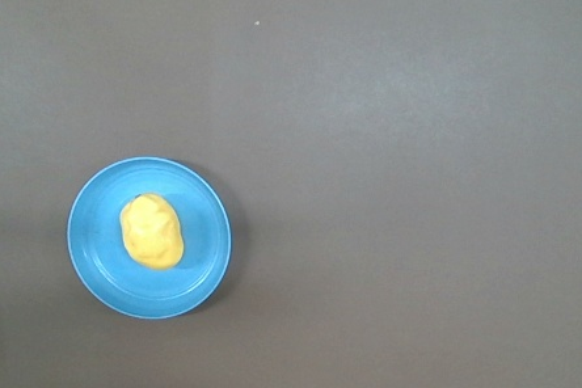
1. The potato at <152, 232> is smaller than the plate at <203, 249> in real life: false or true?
True.
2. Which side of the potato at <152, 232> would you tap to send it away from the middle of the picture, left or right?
Right.
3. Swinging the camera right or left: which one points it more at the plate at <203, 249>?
Left.
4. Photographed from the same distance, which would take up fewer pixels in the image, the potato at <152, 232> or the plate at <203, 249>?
The potato.
